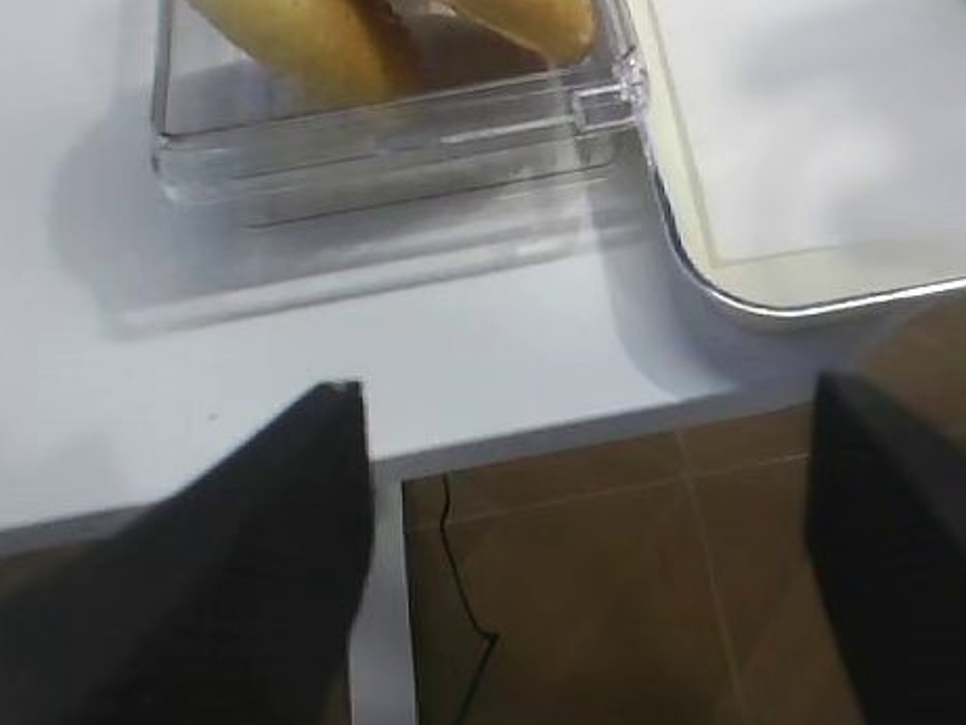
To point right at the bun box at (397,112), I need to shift 49 millimetres left and 3 millimetres up.
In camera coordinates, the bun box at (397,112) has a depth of 283 millimetres.
